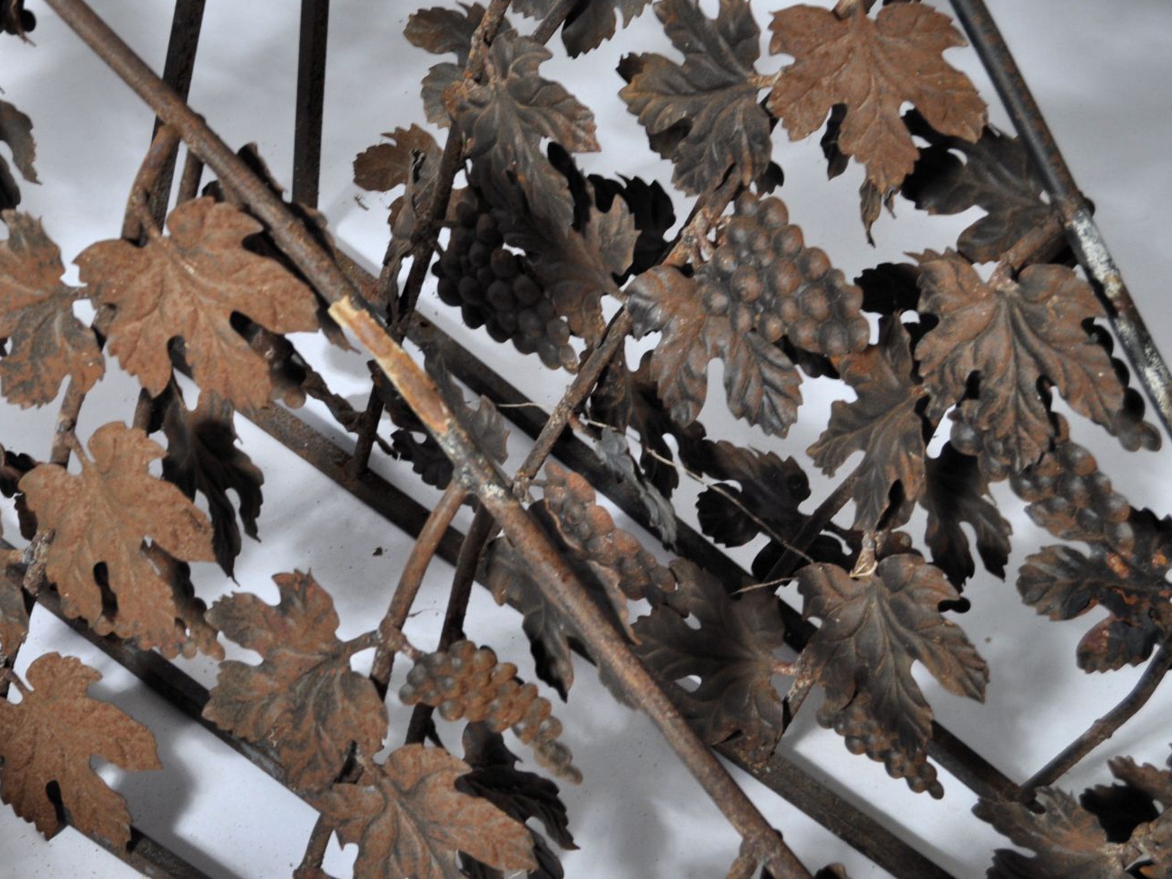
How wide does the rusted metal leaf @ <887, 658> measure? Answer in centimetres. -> 7.9 cm
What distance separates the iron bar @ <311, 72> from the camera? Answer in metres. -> 1.436 m
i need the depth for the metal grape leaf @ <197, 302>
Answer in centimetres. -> 110.6 cm
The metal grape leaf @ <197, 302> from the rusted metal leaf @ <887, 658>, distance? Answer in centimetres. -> 28.8 cm
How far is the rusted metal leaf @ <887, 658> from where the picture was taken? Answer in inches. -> 47.0 in
